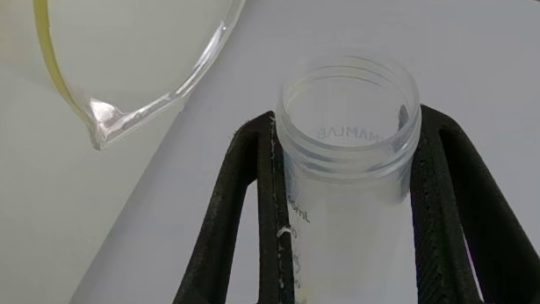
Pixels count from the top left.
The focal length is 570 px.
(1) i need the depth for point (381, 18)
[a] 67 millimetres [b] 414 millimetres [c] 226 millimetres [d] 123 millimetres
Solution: b
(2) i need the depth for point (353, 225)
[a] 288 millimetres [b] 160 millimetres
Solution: b
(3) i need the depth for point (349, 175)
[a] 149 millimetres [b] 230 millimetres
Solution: a
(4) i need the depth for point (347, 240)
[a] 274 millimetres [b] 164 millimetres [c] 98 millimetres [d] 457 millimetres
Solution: b
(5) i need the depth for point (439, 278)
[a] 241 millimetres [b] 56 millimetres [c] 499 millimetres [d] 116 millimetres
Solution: d
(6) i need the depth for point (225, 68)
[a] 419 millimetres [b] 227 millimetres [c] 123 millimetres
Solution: a
